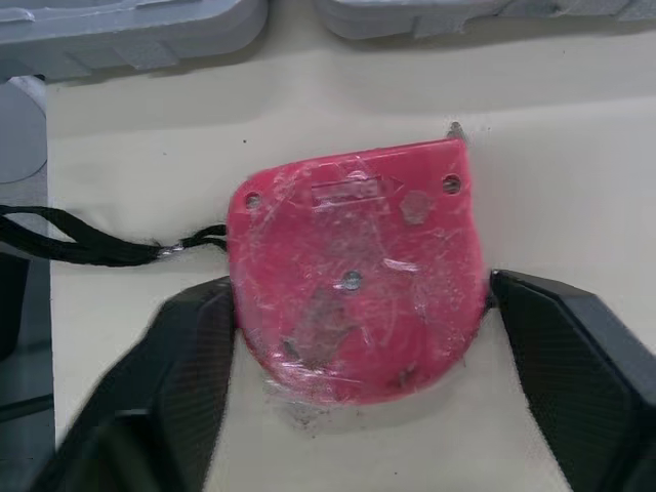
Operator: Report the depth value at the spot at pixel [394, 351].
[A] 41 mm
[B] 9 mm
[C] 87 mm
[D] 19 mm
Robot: [C] 87 mm
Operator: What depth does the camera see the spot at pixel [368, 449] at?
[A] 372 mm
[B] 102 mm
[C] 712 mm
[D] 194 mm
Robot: [B] 102 mm
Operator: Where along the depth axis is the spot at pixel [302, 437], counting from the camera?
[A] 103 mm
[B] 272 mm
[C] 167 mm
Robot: [A] 103 mm
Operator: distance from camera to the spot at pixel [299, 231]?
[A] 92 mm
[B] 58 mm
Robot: [A] 92 mm
